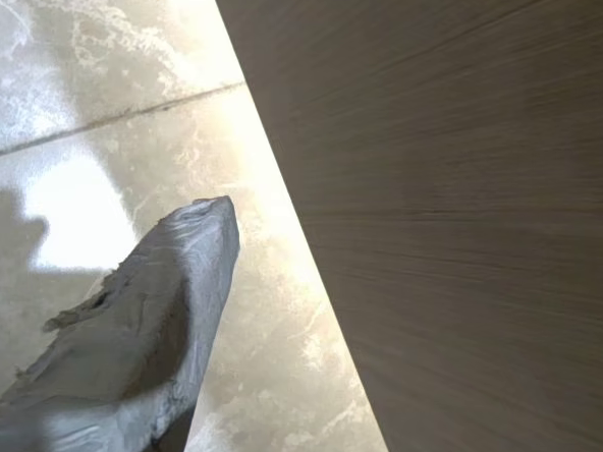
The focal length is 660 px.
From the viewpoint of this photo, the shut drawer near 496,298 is 209 mm away.
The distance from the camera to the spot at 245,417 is 568 mm.
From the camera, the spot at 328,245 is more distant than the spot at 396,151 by 104 mm.
